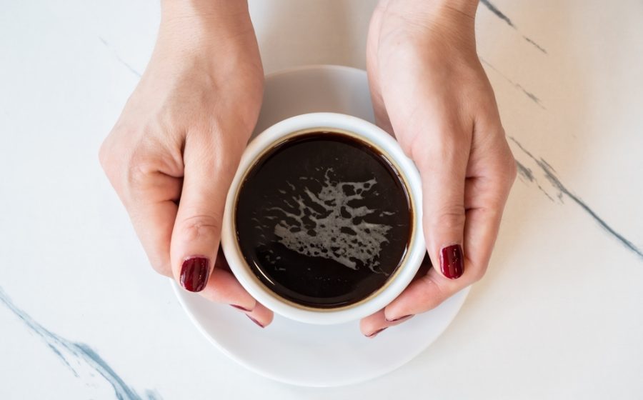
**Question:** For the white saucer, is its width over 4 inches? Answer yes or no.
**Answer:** yes

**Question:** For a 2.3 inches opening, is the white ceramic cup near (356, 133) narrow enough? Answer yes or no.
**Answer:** no

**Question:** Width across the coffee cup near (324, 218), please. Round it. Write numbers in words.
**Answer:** four inches

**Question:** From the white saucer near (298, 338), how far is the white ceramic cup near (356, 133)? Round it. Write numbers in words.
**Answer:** four inches

